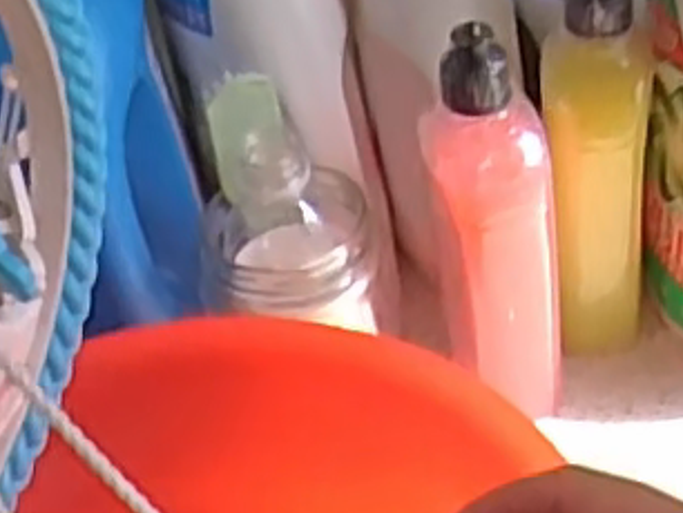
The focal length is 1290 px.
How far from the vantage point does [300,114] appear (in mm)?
640

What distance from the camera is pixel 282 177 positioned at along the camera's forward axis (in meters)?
0.571

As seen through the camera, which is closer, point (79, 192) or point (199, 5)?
point (79, 192)

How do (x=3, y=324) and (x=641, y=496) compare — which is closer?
(x=641, y=496)

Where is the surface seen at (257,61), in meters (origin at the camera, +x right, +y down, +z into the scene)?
(-0.040, -0.094, 0.633)

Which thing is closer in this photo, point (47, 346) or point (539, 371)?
point (47, 346)

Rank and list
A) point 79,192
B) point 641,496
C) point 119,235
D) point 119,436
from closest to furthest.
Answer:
1. point 641,496
2. point 79,192
3. point 119,436
4. point 119,235

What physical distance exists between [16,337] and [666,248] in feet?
1.083

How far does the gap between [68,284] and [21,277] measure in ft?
0.108

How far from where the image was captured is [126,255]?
619 millimetres

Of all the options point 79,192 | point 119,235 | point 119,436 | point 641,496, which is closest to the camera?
point 641,496

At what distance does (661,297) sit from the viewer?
674 mm

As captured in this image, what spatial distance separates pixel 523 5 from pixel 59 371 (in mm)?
328

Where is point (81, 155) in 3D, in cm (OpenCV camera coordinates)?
(-9.1, -3.5, 46.7)

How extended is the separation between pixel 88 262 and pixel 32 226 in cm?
2.8

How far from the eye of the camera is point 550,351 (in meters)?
0.640

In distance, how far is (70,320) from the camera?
0.501 m

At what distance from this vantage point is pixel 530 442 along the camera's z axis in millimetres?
502

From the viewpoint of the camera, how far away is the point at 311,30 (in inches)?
24.99

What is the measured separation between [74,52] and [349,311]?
0.694ft

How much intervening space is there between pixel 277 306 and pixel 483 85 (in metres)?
0.146

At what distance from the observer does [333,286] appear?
23.34 inches

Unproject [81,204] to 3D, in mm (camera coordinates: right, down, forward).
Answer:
(-95, -19, 483)
